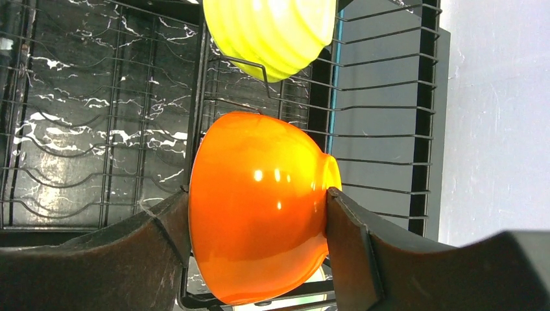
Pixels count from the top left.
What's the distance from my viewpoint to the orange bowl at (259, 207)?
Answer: 12.6 cm
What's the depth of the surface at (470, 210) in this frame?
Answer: 55.7 cm
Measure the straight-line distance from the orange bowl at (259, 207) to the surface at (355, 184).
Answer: 36.9 cm
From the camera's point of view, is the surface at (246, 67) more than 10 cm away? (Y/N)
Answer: Y
